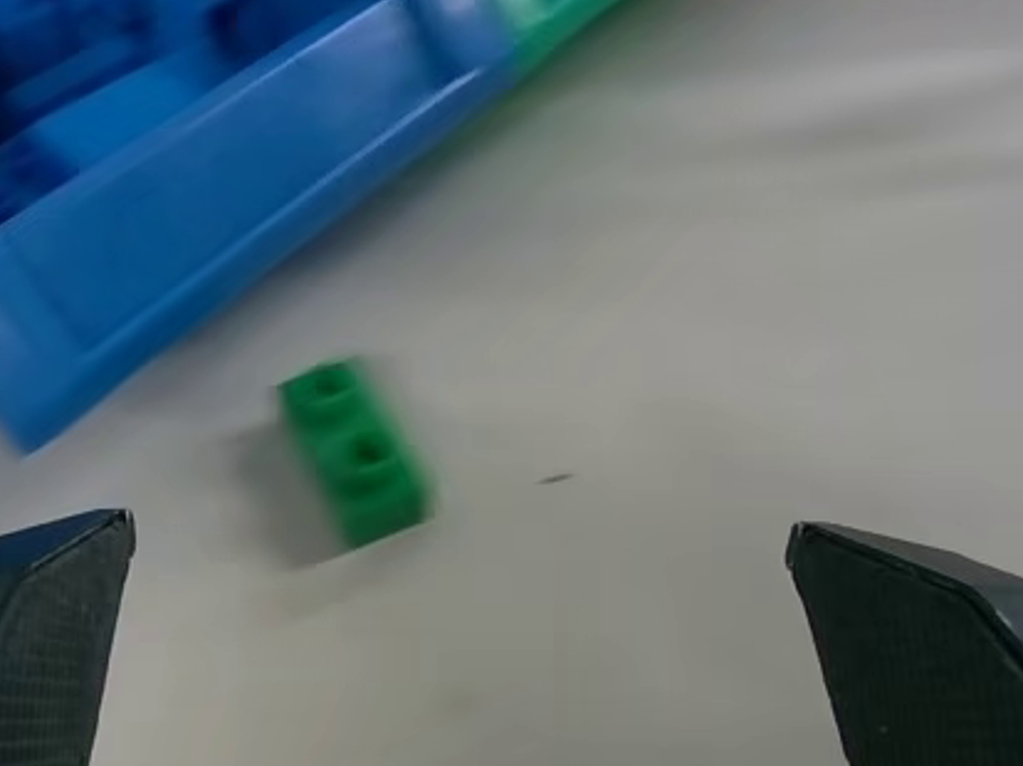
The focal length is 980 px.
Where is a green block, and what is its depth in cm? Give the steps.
Position in the image: (371, 478)
Edge pixels: (315, 368), (396, 531)
Apparent size = √((396 - 315)² + (531 - 368)²) = 182 px
True size ≈ 3.4 cm
Distance = focal length × true size / apparent size = 980 × 3.4 / 182 = 18.3 cm
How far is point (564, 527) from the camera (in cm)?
17.0
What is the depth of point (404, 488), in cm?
17.1
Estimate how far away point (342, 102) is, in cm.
18.3
